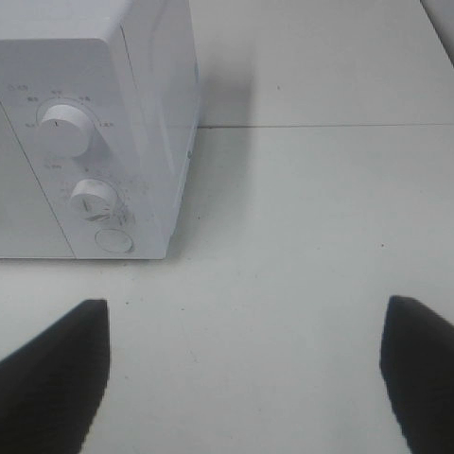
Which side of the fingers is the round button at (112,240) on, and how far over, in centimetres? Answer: Left: 12.3 centimetres
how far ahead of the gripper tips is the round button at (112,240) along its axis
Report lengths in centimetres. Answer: 31.9 centimetres
